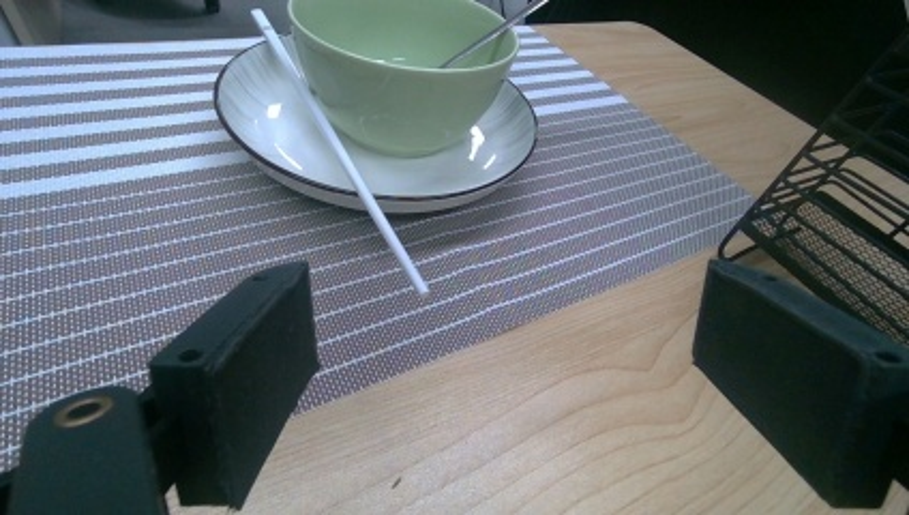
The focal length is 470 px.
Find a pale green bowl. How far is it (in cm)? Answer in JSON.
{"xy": [374, 46], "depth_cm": 29.2}
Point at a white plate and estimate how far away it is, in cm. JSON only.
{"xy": [419, 185], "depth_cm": 25.6}
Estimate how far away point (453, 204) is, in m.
0.225
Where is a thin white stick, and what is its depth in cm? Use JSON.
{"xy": [326, 129], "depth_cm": 22.5}
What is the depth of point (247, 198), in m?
0.237
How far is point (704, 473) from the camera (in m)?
0.180
